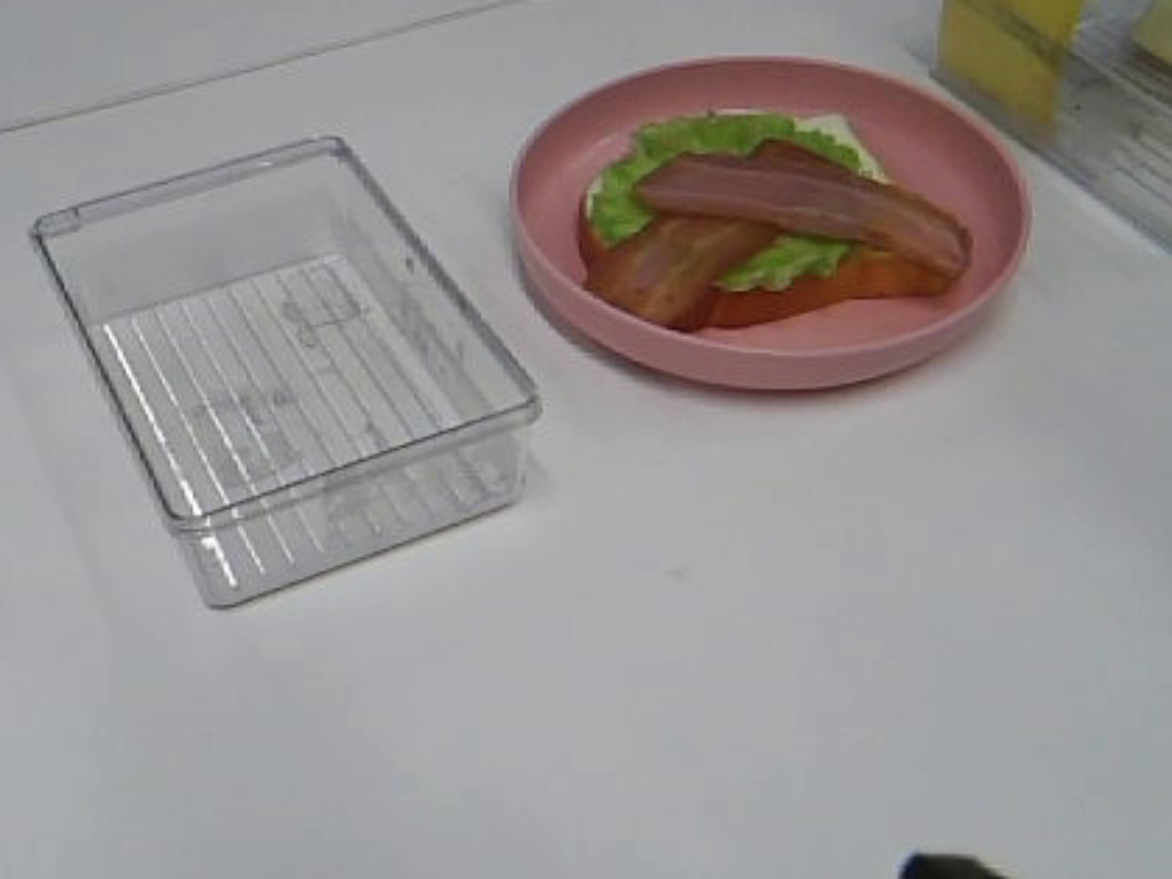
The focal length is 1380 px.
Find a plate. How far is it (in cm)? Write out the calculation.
Position in the image: (930, 144)
Opposite edges: (516, 222), (1027, 222)
Apparent size = 1027 - 516 = 511 px
Physical size: about 20.2 cm
Distance from the camera = focal length * physical size / apparent size = 1380 * 20.2 / 511 = 54.6 cm
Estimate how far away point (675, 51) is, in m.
0.705
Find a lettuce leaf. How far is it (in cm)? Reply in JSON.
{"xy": [613, 205], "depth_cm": 57.4}
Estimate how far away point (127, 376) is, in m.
0.553
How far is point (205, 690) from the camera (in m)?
0.446
